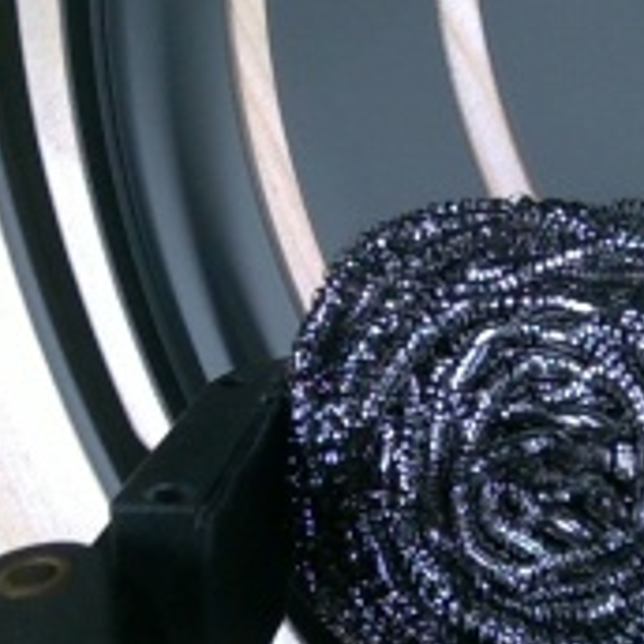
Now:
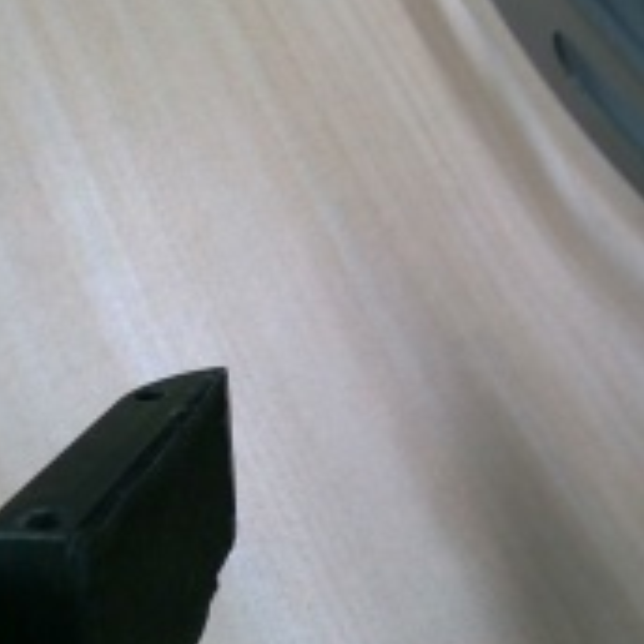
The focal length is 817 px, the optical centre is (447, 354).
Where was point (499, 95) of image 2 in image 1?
hidden
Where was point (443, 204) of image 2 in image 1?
out of view
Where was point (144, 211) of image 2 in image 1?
out of view
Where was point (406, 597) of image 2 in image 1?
out of view
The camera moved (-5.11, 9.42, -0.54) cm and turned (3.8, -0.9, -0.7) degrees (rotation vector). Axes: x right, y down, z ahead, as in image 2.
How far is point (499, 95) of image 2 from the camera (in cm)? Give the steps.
In image 1: hidden, so can't triangulate
Estimated depth ~ 15.6 cm
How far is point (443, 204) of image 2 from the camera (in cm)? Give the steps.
In image 1: out of view, so can't triangulate
Estimated depth ~ 15.5 cm
